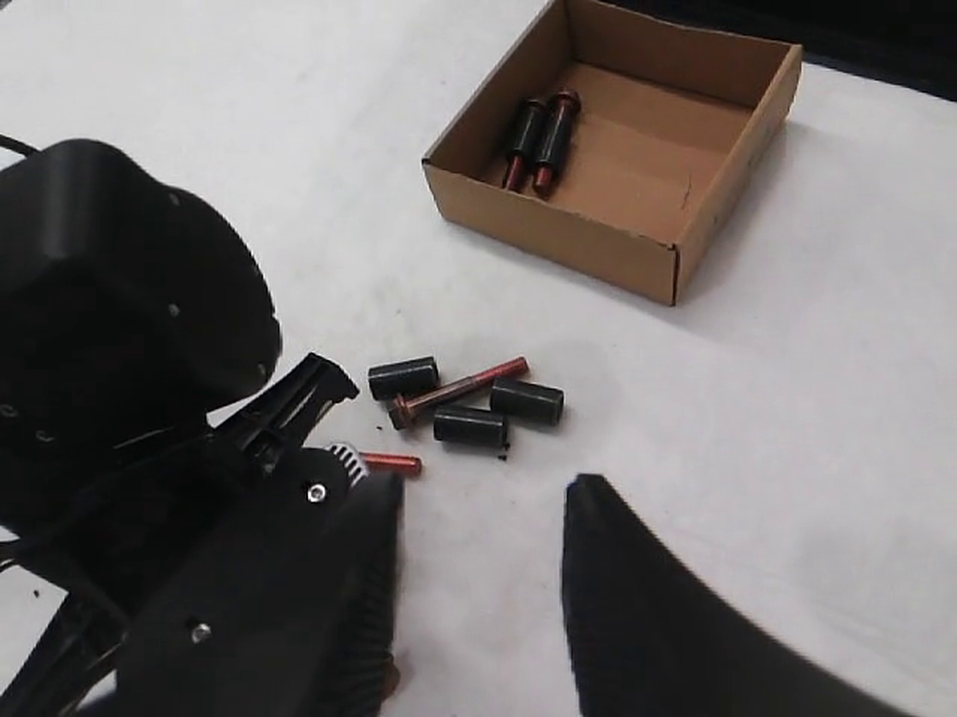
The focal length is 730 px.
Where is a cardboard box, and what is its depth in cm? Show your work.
Position in the image: (740, 157)
Endpoints: (486, 79), (746, 181)
Size in the image = sqrt((746 - 486)**2 + (181 - 79)**2) = 279 px
True size ~ 14.9 cm
Distance = focal length * true size / size in the image = 730 * 14.9 / 279 = 39.0 cm
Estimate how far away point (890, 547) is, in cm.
30.0
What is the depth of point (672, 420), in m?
0.343
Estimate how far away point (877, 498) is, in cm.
31.0
